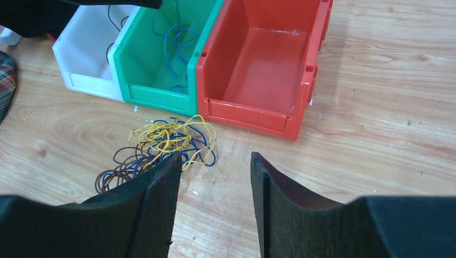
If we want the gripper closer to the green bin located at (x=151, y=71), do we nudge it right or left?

left

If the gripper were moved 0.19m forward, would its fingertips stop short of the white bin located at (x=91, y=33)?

yep

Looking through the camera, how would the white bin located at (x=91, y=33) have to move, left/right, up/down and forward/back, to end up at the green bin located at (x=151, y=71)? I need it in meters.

right: 0.107m, down: 0.068m, back: 0.024m

